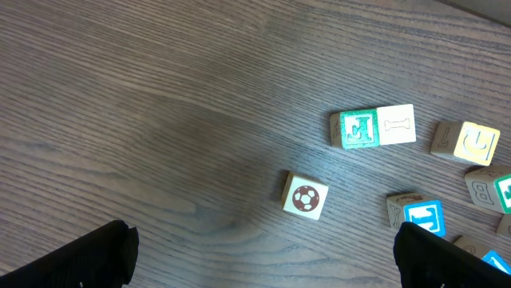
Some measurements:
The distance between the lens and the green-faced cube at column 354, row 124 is twenty-one centimetres.
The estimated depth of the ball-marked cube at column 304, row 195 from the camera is twenty-one centimetres.
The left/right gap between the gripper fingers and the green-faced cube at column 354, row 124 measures eight centimetres right.
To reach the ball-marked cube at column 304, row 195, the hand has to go right.
